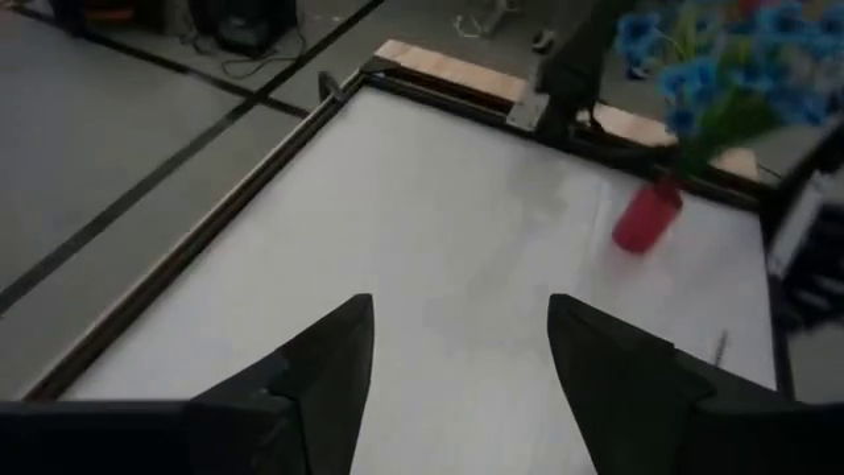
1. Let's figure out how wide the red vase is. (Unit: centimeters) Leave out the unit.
5.8
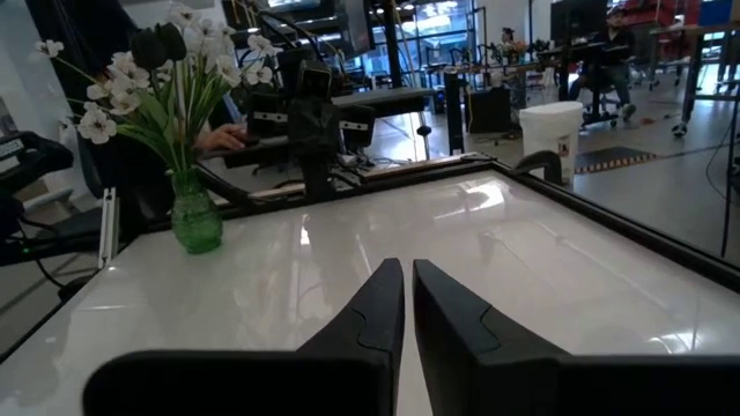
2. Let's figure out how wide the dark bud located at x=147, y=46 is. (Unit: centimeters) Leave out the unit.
3.7
